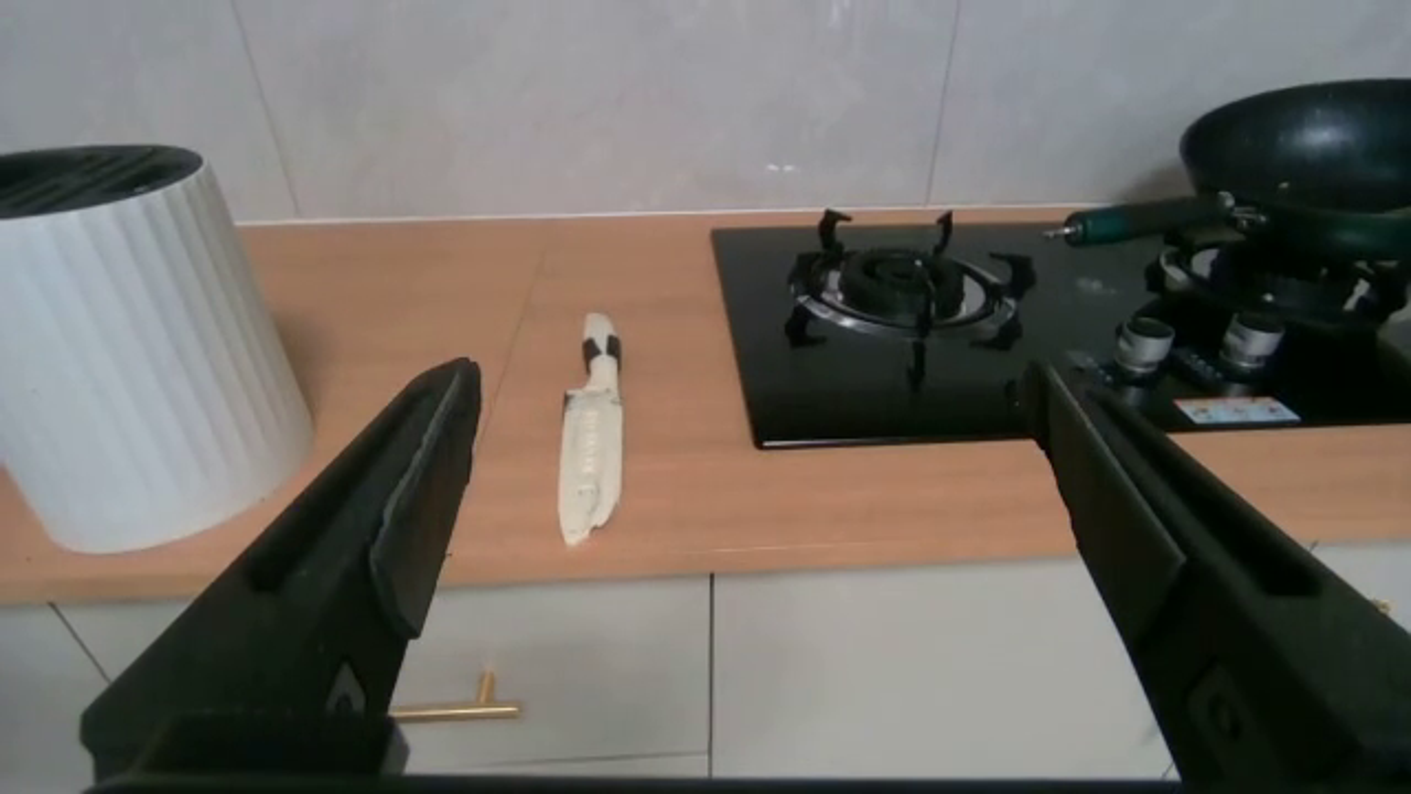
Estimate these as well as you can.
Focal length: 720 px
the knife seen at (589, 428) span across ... 3.9 cm.
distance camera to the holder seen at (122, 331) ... 36.5 cm.
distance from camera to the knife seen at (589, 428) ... 46.7 cm.
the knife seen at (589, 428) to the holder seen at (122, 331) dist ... 25.3 cm.
